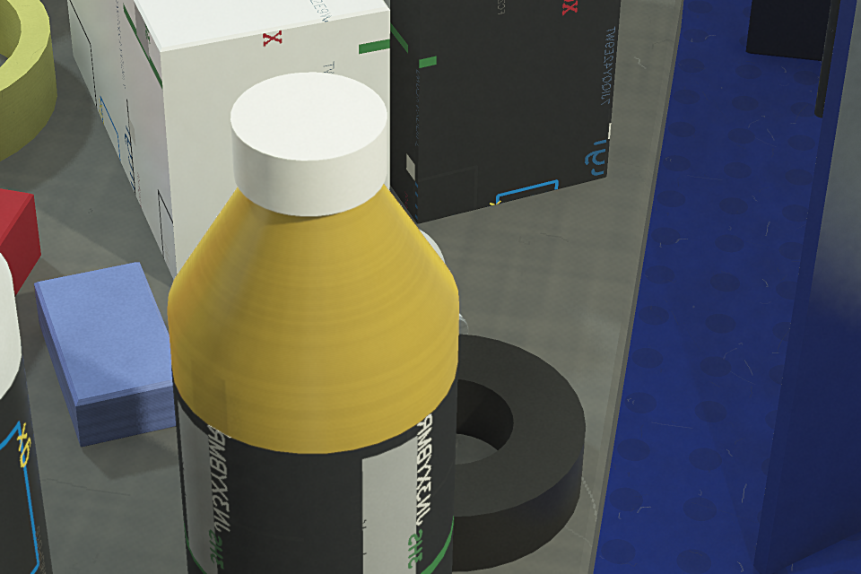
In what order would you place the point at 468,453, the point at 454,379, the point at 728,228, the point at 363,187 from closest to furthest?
the point at 363,187
the point at 454,379
the point at 468,453
the point at 728,228

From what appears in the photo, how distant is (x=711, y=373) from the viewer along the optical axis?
72.13 inches

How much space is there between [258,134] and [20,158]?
10.57 inches

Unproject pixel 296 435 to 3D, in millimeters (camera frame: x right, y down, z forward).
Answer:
(-26, 29, 425)

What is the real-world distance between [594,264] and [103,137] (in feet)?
0.527

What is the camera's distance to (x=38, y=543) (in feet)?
1.499

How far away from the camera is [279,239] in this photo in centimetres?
41.5

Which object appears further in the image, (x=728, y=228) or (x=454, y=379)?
(x=728, y=228)

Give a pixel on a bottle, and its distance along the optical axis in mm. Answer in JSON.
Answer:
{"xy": [315, 352], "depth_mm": 418}

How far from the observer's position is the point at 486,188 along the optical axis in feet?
2.093

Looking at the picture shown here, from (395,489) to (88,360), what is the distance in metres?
0.147

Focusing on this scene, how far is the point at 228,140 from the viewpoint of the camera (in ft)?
1.917

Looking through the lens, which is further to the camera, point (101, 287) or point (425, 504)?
point (101, 287)

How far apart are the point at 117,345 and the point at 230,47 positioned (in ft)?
0.275

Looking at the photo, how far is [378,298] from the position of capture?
420 millimetres

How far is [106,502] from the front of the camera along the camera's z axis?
544 millimetres

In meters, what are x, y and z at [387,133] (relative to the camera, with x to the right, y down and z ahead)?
(-0.012, -0.043, 0.602)

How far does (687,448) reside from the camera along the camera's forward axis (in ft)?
5.769
